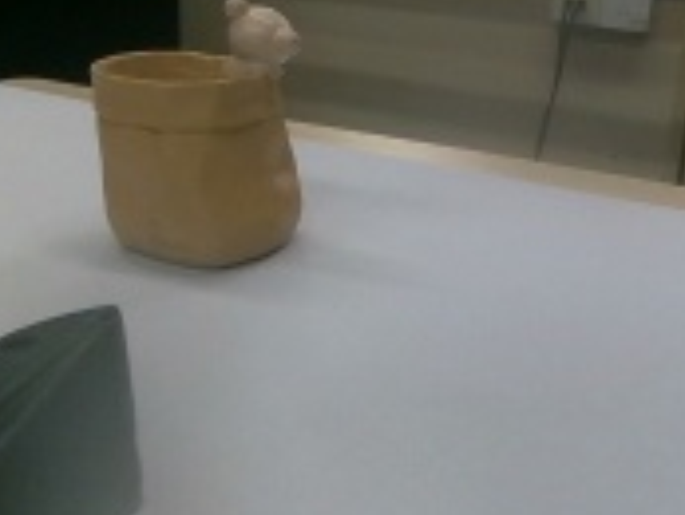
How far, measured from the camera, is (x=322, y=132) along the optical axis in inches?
24.77

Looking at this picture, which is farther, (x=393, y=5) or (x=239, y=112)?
(x=393, y=5)

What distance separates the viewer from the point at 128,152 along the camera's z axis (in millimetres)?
359

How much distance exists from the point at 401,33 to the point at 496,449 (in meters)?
1.44

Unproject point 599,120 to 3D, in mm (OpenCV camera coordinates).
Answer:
(458, -243, 1485)

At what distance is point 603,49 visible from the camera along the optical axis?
1.44 m

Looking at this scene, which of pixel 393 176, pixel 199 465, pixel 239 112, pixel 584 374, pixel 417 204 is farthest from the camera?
pixel 393 176

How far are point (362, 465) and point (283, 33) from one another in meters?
0.20

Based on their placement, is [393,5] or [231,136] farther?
[393,5]

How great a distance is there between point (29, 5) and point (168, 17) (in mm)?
235

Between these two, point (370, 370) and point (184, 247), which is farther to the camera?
point (184, 247)

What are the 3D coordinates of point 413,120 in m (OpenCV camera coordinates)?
(0.143, -0.263, 1.669)

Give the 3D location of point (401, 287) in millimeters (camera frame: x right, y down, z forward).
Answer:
(25, 12, 349)

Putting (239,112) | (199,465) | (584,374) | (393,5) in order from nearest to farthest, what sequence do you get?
(199,465)
(584,374)
(239,112)
(393,5)

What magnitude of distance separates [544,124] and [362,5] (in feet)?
1.35

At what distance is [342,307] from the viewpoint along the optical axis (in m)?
0.34

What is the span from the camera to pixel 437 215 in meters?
0.42

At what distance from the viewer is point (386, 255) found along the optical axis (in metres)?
0.38

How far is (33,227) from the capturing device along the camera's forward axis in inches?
16.30

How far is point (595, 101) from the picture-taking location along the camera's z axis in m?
1.47

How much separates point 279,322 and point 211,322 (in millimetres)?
24

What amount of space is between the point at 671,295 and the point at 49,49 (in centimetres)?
107.8

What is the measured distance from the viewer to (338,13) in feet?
5.46
